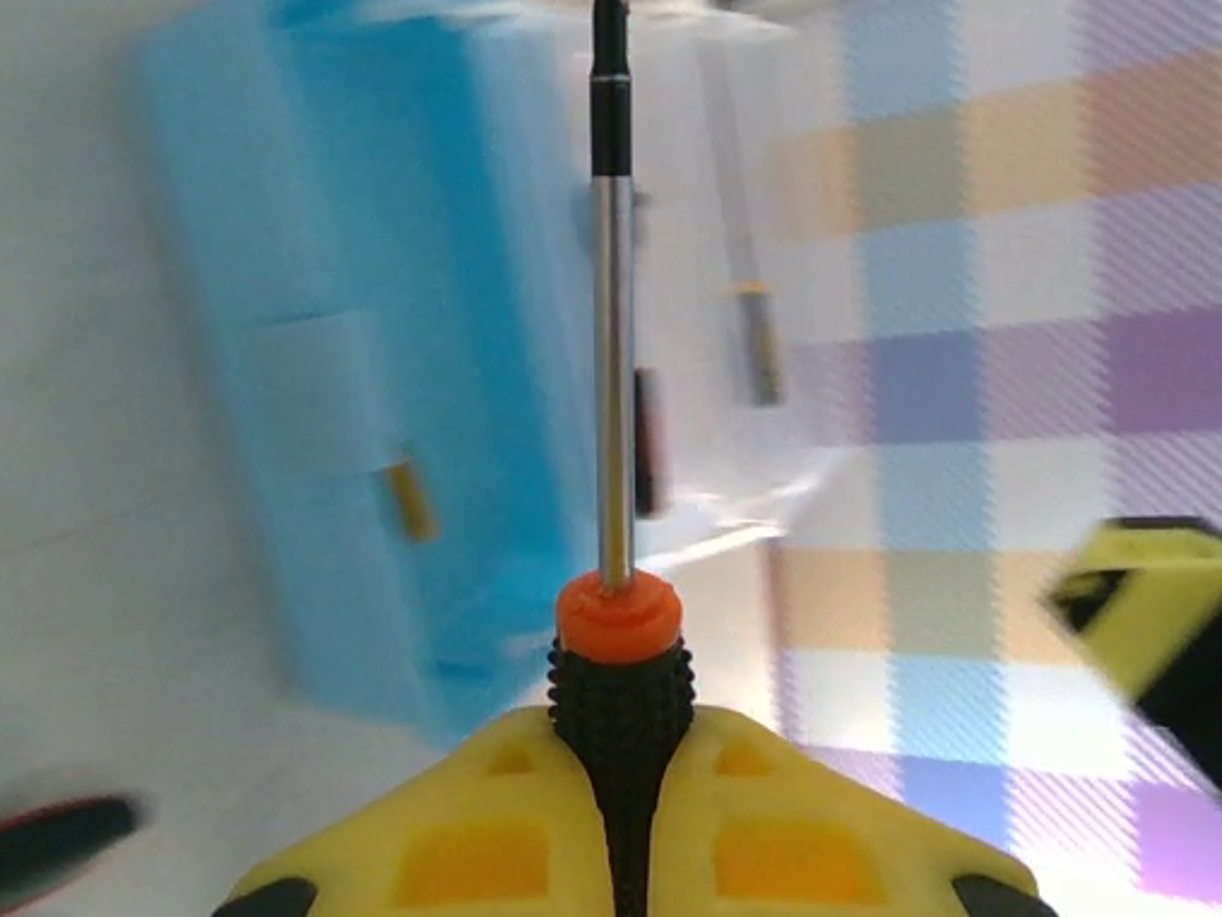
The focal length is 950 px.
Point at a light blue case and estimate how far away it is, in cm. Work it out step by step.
Location: (323, 102)
Edge pixels: (218, 378), (563, 298)
Span in pixels = √((563 - 218)² + (378 - 298)²) = 354 px
Actual span ≈ 12.9 cm
Depth = focal length × actual span / span in pixels = 950 × 12.9 / 354 = 34.6 cm
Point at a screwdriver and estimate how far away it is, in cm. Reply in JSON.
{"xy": [621, 679], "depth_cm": 8.3}
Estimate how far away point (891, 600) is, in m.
0.787
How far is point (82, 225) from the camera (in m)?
0.293
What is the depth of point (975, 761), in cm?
76.3
